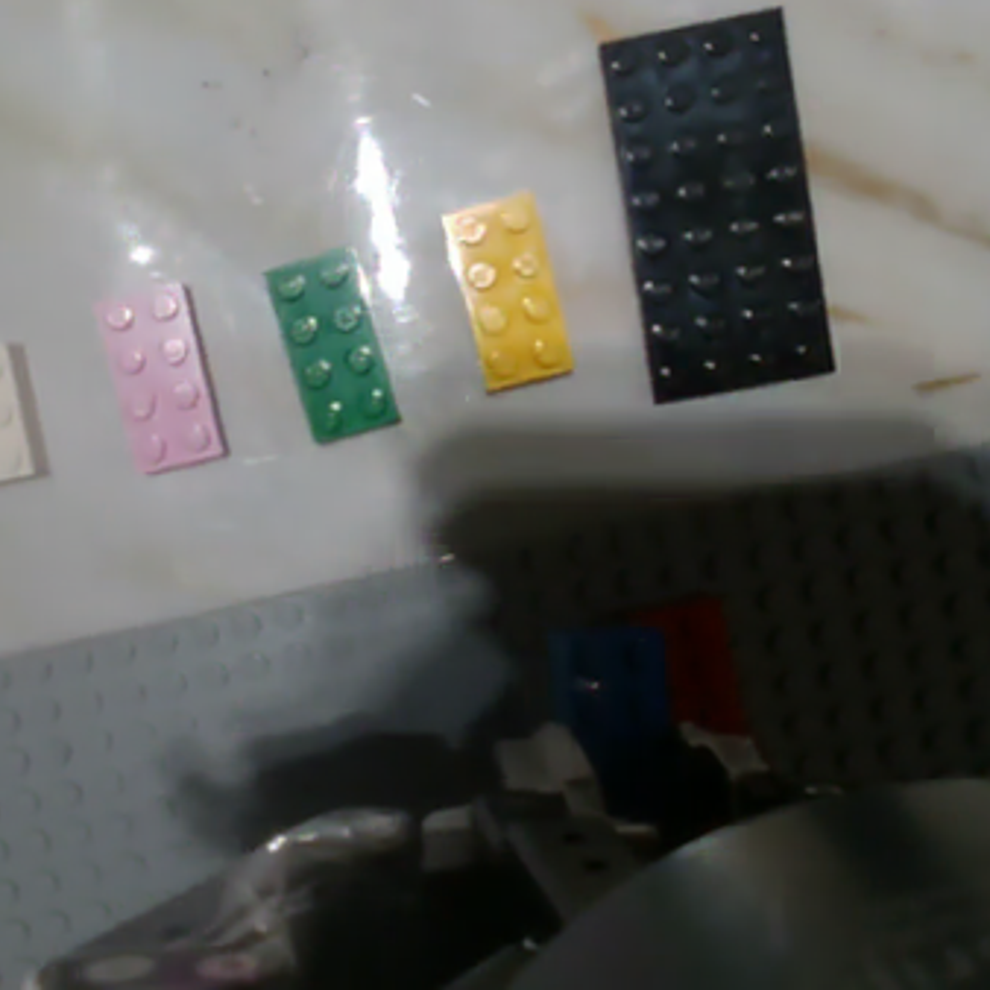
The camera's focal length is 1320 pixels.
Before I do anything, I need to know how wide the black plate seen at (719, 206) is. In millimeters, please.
32 mm
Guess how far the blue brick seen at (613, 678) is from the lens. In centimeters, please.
21.0 cm
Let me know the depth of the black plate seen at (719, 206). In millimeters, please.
234 mm
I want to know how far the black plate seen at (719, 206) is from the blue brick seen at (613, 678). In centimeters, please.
8.6 cm
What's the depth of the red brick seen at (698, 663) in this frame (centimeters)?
23.3 cm
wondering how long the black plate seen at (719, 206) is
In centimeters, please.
6.4 cm
